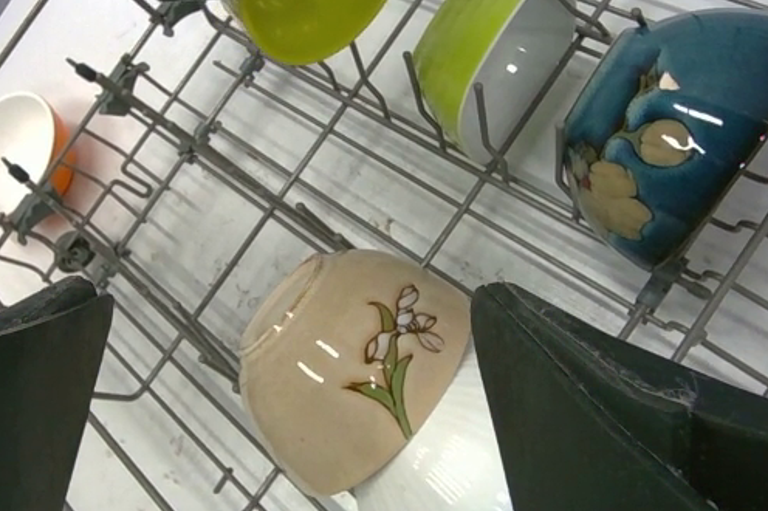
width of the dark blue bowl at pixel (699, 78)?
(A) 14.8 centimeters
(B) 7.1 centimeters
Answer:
(B)
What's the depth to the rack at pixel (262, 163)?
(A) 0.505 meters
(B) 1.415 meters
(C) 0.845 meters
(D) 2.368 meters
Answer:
(A)
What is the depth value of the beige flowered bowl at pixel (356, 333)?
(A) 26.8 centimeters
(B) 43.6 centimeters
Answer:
(A)
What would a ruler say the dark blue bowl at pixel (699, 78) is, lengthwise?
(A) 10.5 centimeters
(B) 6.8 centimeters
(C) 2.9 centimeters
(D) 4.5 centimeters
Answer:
(A)
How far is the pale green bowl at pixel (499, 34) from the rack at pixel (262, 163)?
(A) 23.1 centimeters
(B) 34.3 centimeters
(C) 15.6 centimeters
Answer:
(A)
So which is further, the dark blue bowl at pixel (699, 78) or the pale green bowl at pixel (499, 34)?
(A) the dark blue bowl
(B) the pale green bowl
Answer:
(B)
